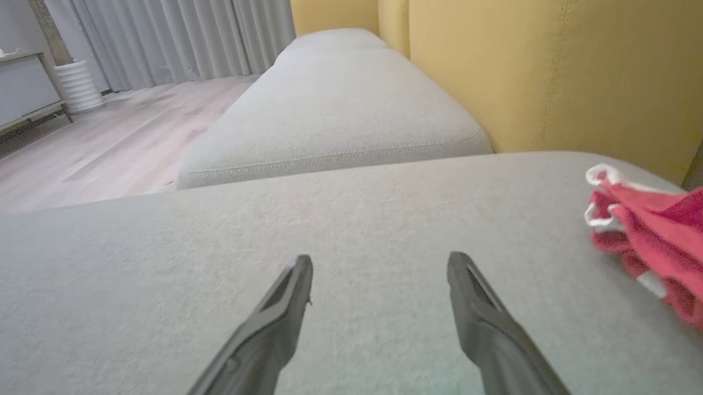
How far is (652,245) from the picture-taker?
0.164m

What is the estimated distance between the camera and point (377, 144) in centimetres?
55.5

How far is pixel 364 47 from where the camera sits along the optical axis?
147.6 cm

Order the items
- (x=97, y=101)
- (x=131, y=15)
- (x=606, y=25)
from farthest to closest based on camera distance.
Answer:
(x=131, y=15) > (x=97, y=101) > (x=606, y=25)

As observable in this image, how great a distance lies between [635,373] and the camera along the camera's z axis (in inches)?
5.66

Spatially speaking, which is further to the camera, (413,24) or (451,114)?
(413,24)

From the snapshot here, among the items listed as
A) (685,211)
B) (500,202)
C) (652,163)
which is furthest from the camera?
(652,163)

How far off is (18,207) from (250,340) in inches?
72.73

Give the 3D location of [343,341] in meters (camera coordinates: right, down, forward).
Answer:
(-0.005, 0.079, 0.178)

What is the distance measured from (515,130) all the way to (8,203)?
1908 millimetres

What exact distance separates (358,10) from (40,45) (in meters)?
2.413

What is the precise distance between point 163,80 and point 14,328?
391.5cm

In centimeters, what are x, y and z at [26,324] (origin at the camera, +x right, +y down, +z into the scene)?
(-21.3, 8.3, 21.8)

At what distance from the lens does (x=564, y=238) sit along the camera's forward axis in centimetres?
23.6

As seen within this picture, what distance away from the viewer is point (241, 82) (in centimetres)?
319.6

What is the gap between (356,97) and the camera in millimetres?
717

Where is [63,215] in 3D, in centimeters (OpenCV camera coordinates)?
(-31.4, 2.0, 37.9)

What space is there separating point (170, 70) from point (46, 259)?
148.47 inches

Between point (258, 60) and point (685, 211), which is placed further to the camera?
point (258, 60)

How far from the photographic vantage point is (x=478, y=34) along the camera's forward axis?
2.170 feet

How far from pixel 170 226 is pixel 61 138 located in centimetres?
257.3

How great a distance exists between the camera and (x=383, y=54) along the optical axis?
1.218 meters
